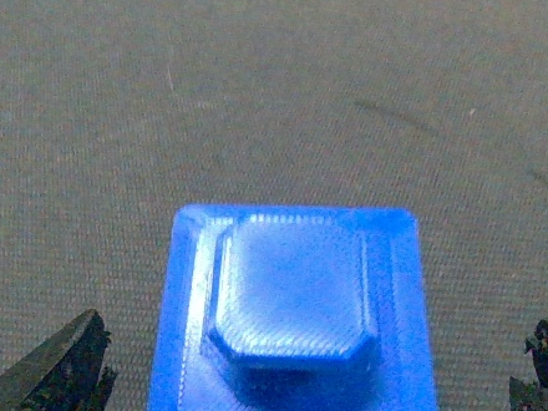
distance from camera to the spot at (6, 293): 16.2 centimetres
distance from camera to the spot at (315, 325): 7.1 centimetres
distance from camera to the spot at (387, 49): 22.4 centimetres
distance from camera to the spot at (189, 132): 19.8 centimetres
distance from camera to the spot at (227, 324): 7.2 centimetres
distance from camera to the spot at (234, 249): 8.2 centimetres
